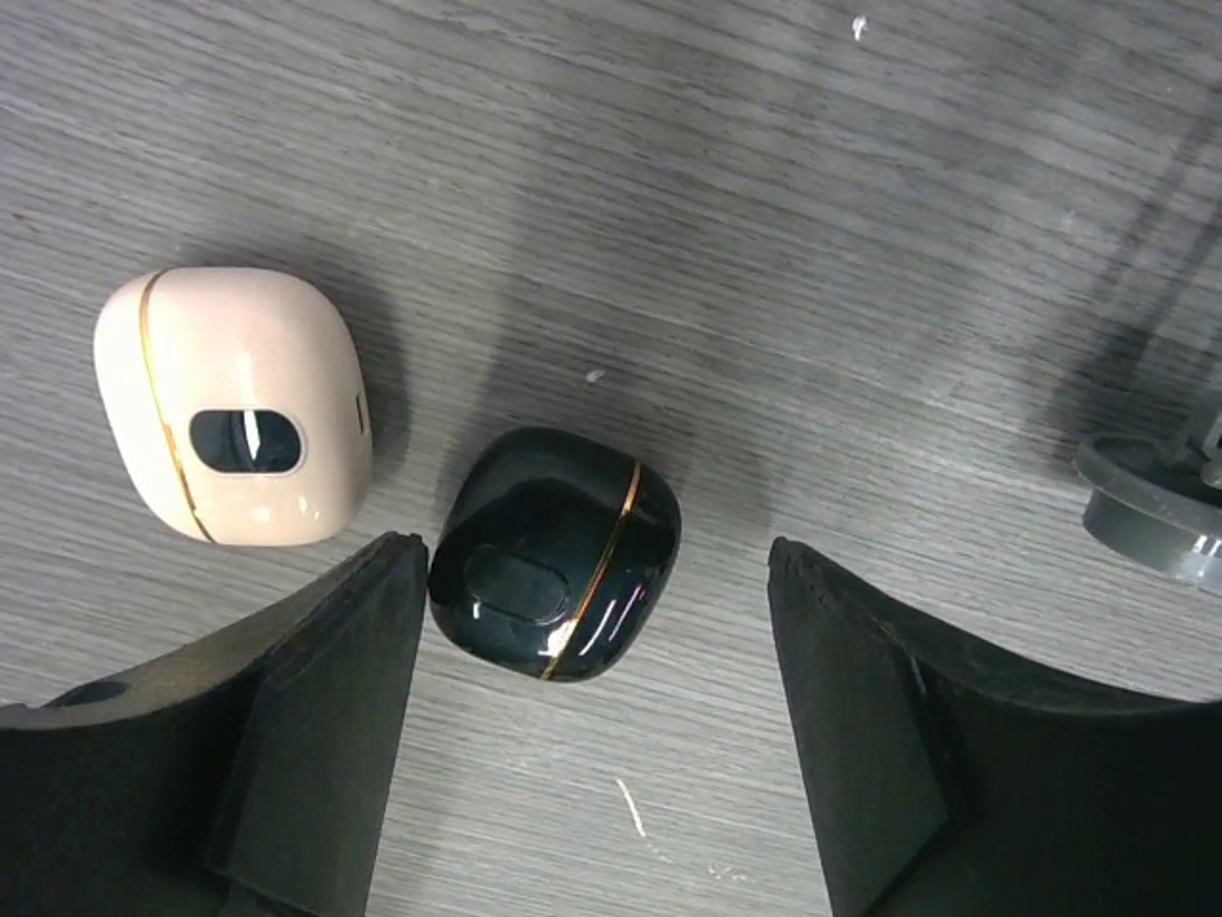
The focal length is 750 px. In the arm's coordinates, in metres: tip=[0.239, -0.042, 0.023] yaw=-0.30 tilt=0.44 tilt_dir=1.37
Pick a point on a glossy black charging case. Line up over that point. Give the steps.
Glossy black charging case: at (558, 549)
Going straight down, the gripper lands at: (595, 554)
Error right in the image ≈ -0.006 m
Error up in the image ≈ 0.009 m
Image right, in the arm's axes = (cos(yaw), sin(yaw)) = (cos(-0.30), sin(-0.30)) = (0.955, -0.296)
Image up, in the arm's axes = (-sin(yaw), cos(yaw)) = (0.296, 0.955)
Move = error right × image right + error up × image up = -0.006 × (0.955, -0.296) + 0.009 × (0.296, 0.955) = (-0.003, 0.010) m
New position = tip + move = (0.239, -0.042) + (-0.003, 0.010) = (0.236, -0.032) m
Distance to move = √((-0.003)² + 0.010²) = 0.010 m
Lined up before the move (within 0.02 m)? 0.010 < 0.02, so yes
